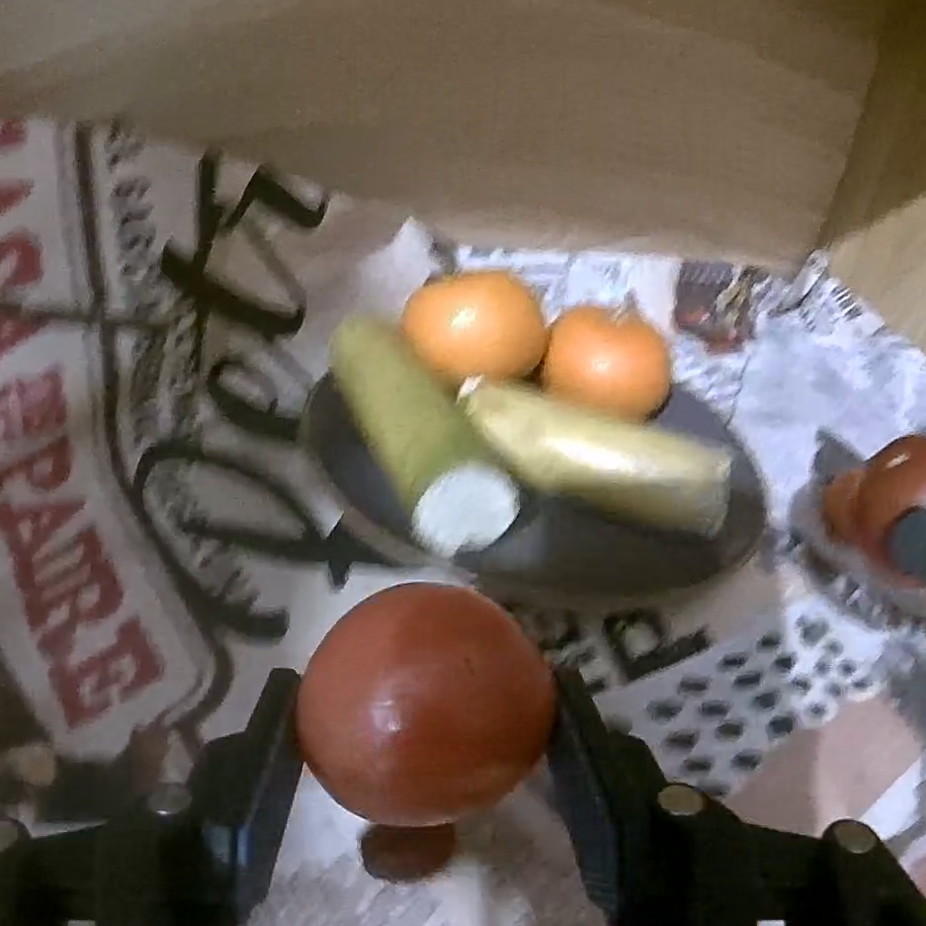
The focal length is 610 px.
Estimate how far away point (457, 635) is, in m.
0.098
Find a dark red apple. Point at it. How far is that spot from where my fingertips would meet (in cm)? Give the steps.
Where the fingertips would meet: pixel (425, 688), depth ≈ 13.1 cm
Dark red apple: pixel (425, 703), depth ≈ 9.1 cm
Ahead = object depth - fingertip depth = 9.1 - 13.1 = -4.0 cm
Right of the fingertips ≈ 0.0 cm
Down from the fingertips ≈ -0.8 cm
Straight-line distance = √(ahead² + right² + down²) = √((-4.0)² + 0.0² + (-0.8)²) = 4.1 cm
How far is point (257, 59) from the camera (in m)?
0.220
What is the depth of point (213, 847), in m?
0.071
